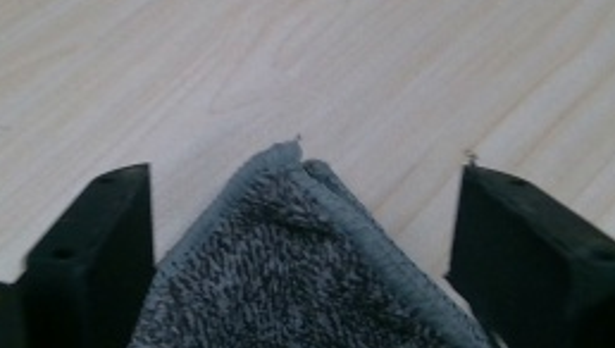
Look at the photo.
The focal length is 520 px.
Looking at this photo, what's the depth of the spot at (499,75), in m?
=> about 0.172 m
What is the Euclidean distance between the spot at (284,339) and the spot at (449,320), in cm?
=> about 3.7 cm
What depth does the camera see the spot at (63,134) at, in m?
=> about 0.157 m
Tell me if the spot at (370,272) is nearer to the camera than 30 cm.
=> yes
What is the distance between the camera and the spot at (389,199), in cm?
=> about 15.4 cm
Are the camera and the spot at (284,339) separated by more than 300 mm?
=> no
